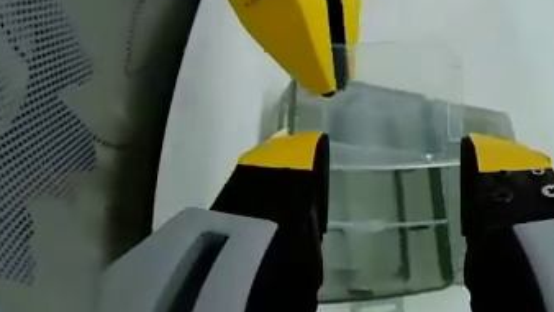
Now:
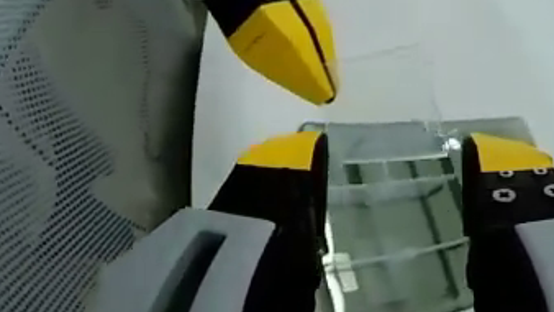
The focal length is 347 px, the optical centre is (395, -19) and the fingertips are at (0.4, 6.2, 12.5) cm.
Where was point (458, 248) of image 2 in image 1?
[422, 230]
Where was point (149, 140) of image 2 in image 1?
[131, 55]
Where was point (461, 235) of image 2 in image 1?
[428, 218]
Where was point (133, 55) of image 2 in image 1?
out of view
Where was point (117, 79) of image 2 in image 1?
out of view
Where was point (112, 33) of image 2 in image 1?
out of view
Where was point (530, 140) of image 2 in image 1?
[515, 138]
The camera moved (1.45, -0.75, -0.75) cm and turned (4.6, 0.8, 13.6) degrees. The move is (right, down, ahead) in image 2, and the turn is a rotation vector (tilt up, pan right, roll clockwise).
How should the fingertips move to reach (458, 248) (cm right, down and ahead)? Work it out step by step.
In image 1: (422, 230)
Lens distortion: too large to triangulate
Depth by eye ≈ 21.3 cm
Right of the camera ≈ 5.0 cm
Down from the camera ≈ 21.2 cm
Offset = (right, down, depth) - fingertips = (5.0, 21.2, 21.3) - (0.4, 6.2, 12.5) = (4.6, 15.0, 8.8) cm
Between the fingers? no
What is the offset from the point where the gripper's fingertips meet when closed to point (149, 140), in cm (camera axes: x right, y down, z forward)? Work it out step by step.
In image 1: (131, 55)
Lens distortion: too large to triangulate
Depth by eye ≈ 19.8 cm
Right of the camera ≈ -19.0 cm
Down from the camera ≈ 12.3 cm
Offset = (right, down, depth) - fingertips = (-19.0, 12.3, 19.8) - (0.4, 6.2, 12.5) = (-19.4, 6.1, 7.3) cm
Between the fingers? no
